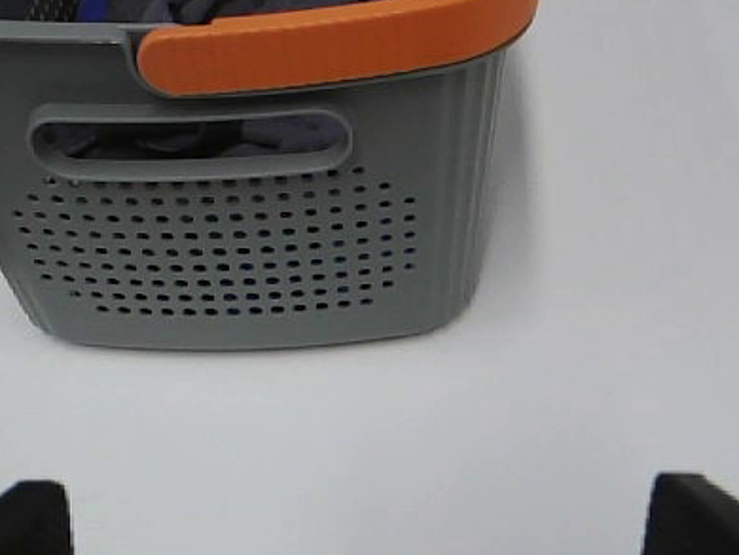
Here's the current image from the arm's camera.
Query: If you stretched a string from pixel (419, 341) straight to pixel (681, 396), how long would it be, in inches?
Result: 4.9
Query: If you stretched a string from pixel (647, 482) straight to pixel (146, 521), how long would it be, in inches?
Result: 8.5
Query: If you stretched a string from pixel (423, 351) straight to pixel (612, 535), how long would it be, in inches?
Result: 4.9
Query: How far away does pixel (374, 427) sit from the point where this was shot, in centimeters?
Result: 42.8
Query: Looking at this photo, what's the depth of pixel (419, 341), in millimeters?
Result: 462
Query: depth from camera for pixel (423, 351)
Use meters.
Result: 0.458
